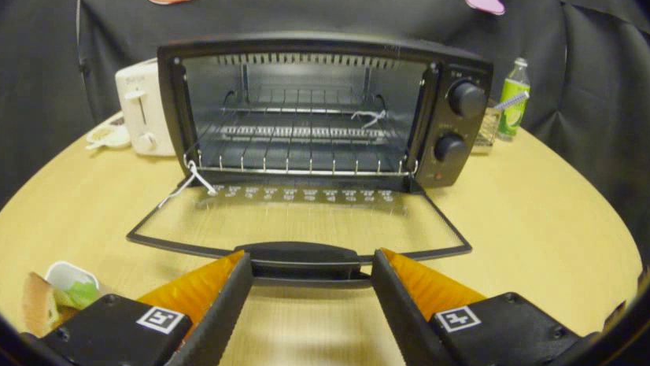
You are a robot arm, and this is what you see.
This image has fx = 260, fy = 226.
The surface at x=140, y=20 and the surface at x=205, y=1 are 228mm apart.
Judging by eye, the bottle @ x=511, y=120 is 433mm from the camera.
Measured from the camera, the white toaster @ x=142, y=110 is 287mm away.
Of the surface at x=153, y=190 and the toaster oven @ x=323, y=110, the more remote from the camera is the toaster oven @ x=323, y=110.
